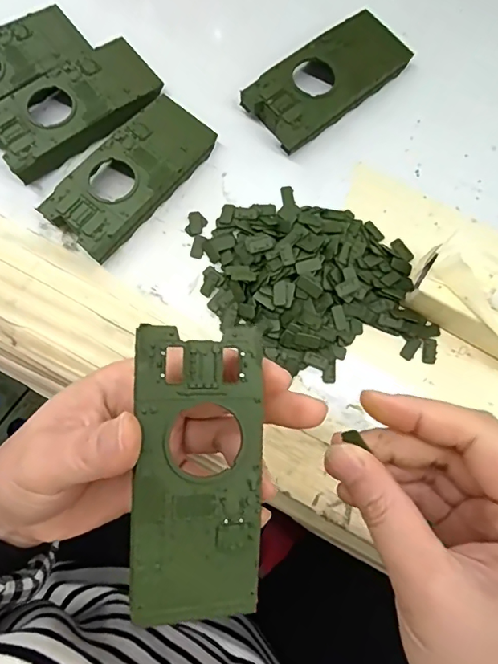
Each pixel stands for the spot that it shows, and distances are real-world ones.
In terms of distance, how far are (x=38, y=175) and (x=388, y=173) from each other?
21.2cm

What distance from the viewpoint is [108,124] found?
287 millimetres

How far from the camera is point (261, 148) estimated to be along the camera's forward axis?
0.300 metres

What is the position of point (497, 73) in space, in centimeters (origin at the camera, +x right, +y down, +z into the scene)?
(16.4, -17.1, 31.9)

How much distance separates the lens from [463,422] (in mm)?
171

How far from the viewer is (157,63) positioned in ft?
1.571

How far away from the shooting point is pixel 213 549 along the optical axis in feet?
0.562

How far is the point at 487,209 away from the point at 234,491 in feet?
0.764

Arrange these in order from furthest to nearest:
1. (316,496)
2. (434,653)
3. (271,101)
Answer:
1. (271,101)
2. (316,496)
3. (434,653)

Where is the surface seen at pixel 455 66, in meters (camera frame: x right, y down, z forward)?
(0.135, -0.174, 0.316)

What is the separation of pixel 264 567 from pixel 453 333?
35.7 centimetres

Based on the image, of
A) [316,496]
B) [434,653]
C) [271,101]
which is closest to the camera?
[434,653]

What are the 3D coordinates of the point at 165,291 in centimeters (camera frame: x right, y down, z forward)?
(-4.9, -2.4, 28.1)

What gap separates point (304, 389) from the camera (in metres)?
0.270

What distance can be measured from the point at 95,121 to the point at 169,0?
240mm

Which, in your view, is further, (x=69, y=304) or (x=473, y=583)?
(x=69, y=304)

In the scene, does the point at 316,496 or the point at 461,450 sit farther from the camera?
the point at 316,496

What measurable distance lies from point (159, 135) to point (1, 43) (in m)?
0.118

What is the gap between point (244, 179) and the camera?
0.296m

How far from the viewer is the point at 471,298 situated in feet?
0.796

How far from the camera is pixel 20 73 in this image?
28.9 centimetres

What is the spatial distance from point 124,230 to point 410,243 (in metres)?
0.168

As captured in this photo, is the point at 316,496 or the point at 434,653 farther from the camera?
the point at 316,496
